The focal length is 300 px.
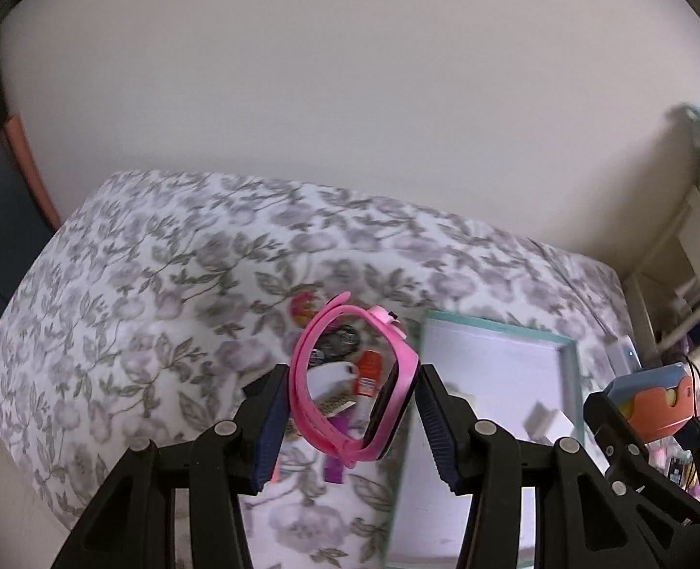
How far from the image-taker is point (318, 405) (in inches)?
11.09

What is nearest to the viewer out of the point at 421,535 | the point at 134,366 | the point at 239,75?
the point at 421,535

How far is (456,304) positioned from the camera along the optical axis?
38.7 cm

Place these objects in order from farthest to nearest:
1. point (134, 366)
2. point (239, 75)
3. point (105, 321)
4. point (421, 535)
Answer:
point (239, 75)
point (105, 321)
point (134, 366)
point (421, 535)

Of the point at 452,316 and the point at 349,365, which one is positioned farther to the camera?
the point at 452,316

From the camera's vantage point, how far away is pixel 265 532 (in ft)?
0.695

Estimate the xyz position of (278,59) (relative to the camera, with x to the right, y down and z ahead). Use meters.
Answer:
(-0.119, -0.372, 0.379)

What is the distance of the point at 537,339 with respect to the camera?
13.48 inches

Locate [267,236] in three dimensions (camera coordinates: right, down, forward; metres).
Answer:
(-0.128, -0.075, 0.450)

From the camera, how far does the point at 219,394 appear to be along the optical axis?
0.300m

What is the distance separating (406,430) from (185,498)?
0.257 metres

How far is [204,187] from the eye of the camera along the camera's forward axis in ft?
1.737

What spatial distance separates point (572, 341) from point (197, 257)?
1.869 feet

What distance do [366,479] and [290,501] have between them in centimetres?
8.2

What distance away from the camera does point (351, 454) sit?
0.340ft

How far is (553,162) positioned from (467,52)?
0.231 metres

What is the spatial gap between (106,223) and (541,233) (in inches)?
35.24

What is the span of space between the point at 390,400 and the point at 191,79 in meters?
0.633

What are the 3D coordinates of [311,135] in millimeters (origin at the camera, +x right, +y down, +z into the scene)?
(-68, -264, 477)

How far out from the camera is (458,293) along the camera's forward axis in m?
0.398

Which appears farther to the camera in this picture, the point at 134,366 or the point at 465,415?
the point at 134,366

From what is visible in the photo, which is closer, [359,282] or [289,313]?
[289,313]

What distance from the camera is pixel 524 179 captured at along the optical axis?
0.429 metres
